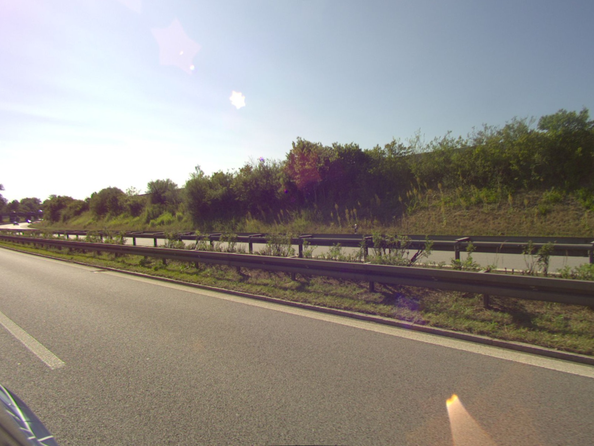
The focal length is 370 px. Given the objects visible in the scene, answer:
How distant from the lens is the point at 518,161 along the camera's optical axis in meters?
22.6

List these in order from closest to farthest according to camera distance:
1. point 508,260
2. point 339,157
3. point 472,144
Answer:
point 508,260
point 472,144
point 339,157

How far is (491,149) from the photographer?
949 inches

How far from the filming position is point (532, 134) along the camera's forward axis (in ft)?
75.0

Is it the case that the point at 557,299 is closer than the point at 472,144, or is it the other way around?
the point at 557,299

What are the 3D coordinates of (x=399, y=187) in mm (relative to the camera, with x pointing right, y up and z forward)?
(8194, 2767, 29273)

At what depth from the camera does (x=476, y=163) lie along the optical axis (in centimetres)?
2505

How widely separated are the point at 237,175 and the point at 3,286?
34576mm

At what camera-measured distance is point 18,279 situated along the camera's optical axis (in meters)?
11.3

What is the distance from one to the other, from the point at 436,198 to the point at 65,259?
877 inches

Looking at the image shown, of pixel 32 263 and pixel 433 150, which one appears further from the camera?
pixel 433 150

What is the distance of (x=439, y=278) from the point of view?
18.3 feet

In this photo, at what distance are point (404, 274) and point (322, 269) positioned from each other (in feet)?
5.46

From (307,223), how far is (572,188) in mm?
18404

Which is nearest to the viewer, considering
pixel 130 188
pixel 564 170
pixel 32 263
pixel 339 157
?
pixel 32 263

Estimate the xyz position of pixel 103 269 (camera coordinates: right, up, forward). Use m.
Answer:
(-6.82, -1.59, 13.31)

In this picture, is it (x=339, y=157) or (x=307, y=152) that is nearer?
(x=339, y=157)

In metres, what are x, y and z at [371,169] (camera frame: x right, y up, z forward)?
(6.12, 4.26, 29.99)

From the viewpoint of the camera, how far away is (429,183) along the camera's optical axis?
91.1 ft

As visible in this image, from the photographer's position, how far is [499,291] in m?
4.94

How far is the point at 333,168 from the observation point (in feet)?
100

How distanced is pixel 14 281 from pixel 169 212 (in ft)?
140

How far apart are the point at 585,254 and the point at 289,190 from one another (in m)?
30.7
